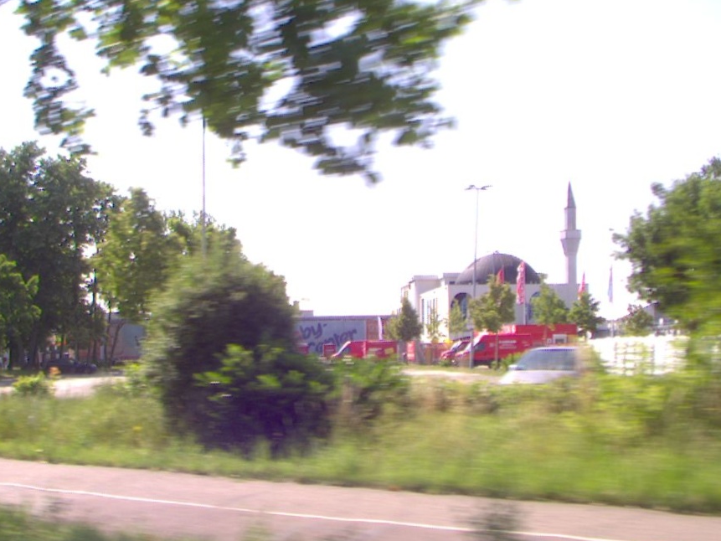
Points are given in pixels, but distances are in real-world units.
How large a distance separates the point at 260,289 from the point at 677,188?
20.6 meters

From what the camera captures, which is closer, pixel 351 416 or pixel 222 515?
pixel 222 515

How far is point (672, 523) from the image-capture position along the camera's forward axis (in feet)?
25.1

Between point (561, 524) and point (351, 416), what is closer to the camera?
point (561, 524)

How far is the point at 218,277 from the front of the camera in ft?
43.6

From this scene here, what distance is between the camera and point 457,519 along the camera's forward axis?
25.6 feet

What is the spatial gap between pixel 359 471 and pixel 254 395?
8.08 feet

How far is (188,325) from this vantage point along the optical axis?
13.3 meters

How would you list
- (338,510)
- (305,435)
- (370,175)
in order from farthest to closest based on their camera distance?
(305,435)
(338,510)
(370,175)

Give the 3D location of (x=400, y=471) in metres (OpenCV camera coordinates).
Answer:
(0.48, 2.35, 9.84)

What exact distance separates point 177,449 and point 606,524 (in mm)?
6700

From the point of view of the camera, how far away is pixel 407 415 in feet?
42.6

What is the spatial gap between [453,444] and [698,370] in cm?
318

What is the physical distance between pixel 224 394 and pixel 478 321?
4115 cm

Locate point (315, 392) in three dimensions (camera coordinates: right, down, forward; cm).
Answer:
(-68, 172, 1194)

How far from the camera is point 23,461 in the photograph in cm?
1232

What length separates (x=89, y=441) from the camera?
520 inches

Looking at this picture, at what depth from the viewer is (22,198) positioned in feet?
254

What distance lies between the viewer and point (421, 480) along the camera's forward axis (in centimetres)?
954

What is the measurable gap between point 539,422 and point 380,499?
9.30ft

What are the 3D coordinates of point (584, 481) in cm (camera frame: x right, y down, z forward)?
(239, 219, 888)

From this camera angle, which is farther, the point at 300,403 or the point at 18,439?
the point at 18,439

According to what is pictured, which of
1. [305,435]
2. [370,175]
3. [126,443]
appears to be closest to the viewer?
[370,175]
